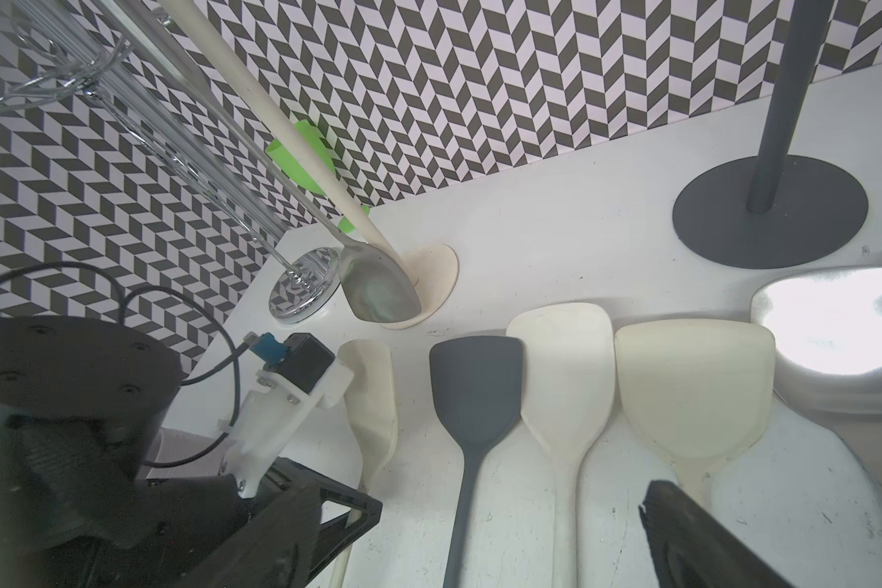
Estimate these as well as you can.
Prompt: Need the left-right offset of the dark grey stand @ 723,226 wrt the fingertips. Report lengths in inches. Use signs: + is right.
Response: 9.5

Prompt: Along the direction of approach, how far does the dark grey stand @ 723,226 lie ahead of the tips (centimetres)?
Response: 24.3

